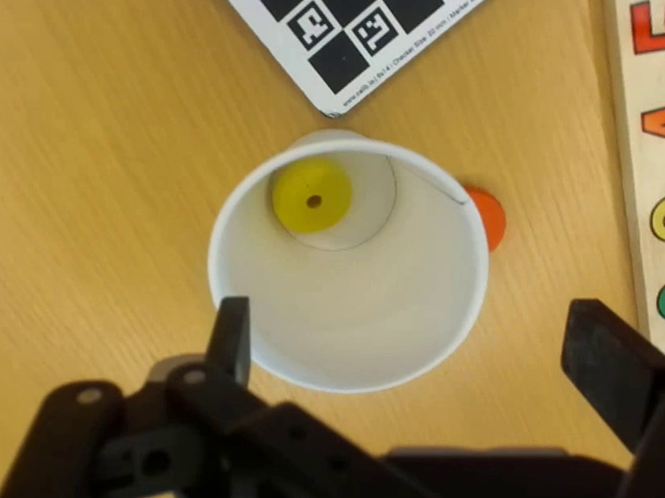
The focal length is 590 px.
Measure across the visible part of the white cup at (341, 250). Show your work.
True span: about 8.7 cm
Endpoints: (277, 154), (424, 373)
Span in the image = sqrt((424 - 277)^2 + (373 - 154)^2) = 264 px
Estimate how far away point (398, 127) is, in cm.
27.8
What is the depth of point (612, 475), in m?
0.091
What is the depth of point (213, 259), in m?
0.186
